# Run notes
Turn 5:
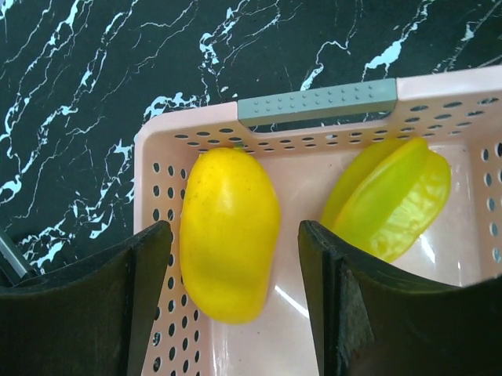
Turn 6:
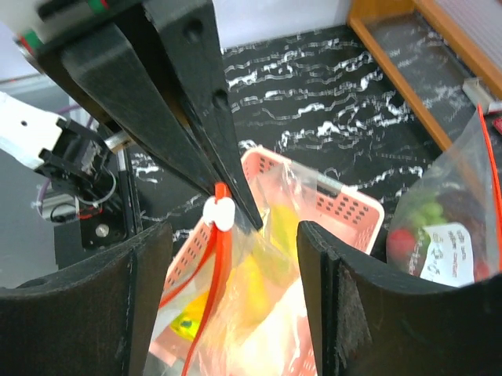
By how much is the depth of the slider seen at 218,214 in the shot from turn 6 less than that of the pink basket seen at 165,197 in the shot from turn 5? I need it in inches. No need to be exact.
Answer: 2 inches
